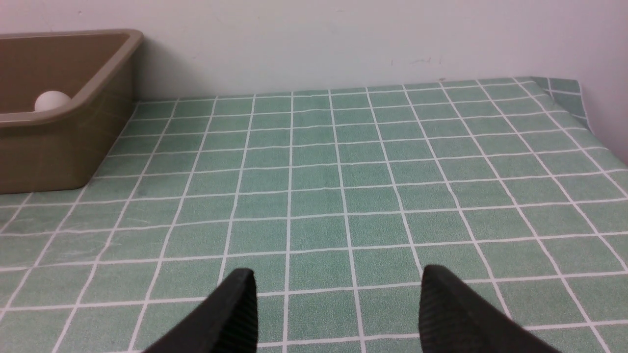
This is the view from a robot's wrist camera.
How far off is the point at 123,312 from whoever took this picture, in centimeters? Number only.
29.8
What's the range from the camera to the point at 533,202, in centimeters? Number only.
37.5
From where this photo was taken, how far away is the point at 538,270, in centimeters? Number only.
31.4
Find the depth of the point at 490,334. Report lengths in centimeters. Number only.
8.1
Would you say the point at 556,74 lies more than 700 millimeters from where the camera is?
No.
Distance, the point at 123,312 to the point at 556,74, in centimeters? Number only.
57.2
